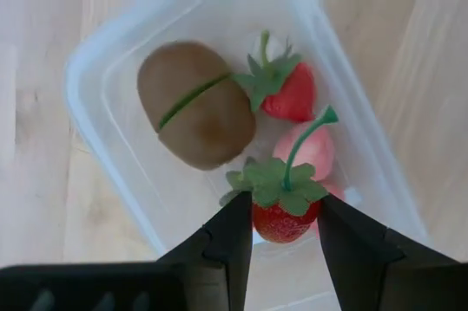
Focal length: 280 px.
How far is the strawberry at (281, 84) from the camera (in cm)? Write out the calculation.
Real span ≈ 3.2 cm
Opposite edges: (264, 110), (300, 57)
Span in pixels = √((300 - 264)² + (110 - 57)²) = 64 px
Distance = focal length × real span / span in pixels = 280 × 3.2 / 64 = 14.0 cm
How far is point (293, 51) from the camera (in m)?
0.157
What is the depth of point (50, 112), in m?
0.196
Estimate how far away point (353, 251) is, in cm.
7.5
